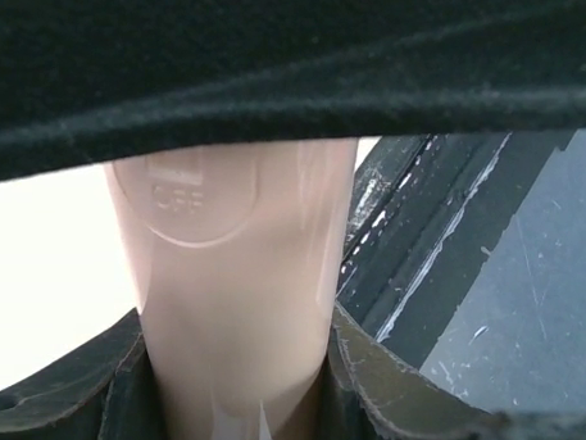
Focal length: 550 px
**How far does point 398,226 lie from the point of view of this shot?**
It's roughly 50.1 cm from the lens.

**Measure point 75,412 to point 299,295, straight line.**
About 3.8 cm apart.

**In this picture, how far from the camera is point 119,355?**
Approximately 9.2 cm.

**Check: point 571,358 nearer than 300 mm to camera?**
No

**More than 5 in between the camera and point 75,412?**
No

